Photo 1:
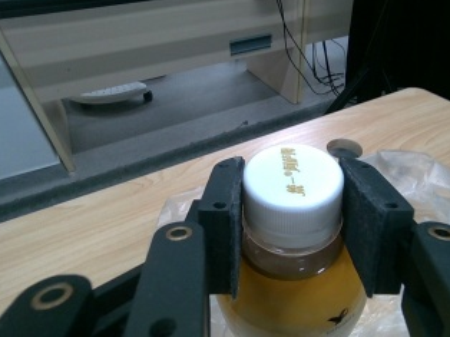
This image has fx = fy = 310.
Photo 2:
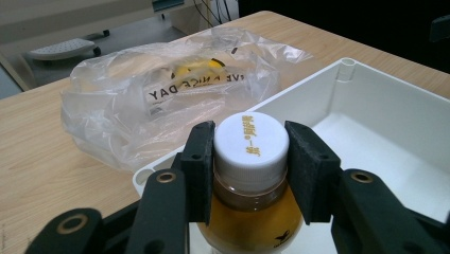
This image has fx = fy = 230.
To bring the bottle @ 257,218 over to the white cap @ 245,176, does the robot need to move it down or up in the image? up
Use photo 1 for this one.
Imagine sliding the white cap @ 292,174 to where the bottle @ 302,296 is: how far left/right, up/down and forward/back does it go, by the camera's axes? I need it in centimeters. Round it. right by 0 centimetres, down by 3 centimetres, back by 0 centimetres
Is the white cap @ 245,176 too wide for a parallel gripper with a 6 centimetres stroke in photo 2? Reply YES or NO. NO
